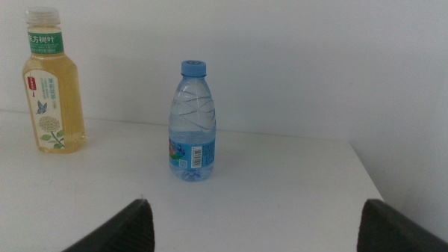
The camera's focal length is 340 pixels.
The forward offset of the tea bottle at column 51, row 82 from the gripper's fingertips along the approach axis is 36 cm.
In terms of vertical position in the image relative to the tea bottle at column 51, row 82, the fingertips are further down.
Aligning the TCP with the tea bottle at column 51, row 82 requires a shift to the left.
